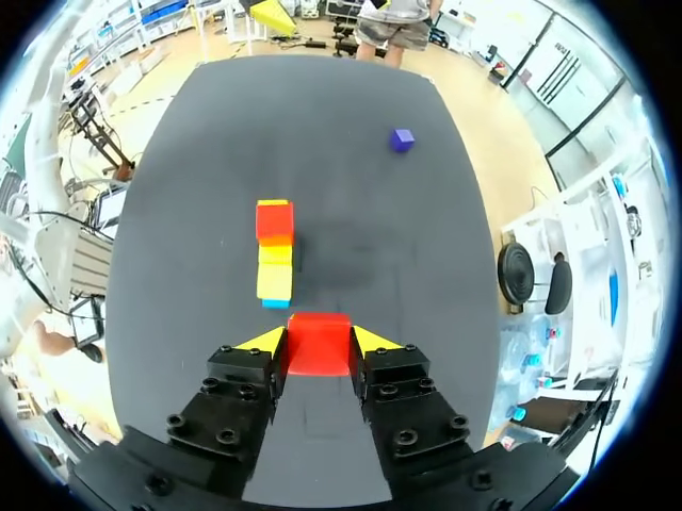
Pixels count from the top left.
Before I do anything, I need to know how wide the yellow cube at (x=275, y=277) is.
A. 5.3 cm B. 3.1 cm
B
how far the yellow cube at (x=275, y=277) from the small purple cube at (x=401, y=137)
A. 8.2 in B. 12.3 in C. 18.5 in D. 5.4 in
B
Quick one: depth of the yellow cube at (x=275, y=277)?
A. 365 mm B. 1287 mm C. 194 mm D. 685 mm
C
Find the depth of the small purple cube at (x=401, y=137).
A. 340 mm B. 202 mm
A
